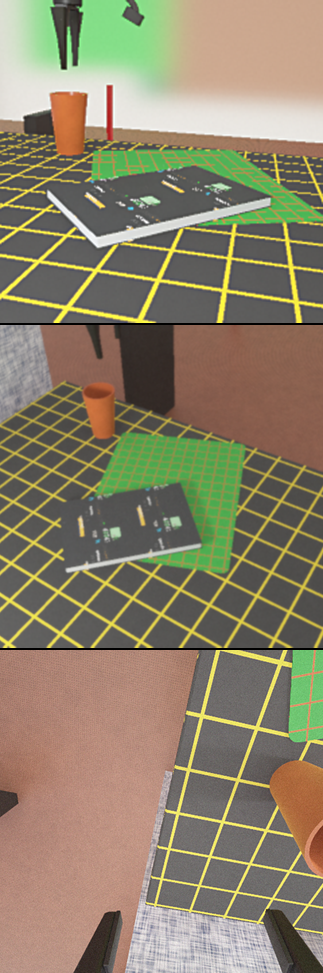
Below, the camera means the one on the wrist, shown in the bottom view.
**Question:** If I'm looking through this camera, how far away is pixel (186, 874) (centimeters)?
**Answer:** Roughly 31.7 cm.

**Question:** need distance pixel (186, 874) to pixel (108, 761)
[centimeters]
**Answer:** Roughly 84.9 cm.

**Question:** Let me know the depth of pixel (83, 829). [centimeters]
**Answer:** Roughly 125.5 cm.

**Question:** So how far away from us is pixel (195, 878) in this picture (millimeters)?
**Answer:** Roughly 319 mm.

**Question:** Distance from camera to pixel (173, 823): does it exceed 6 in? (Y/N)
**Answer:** Y.

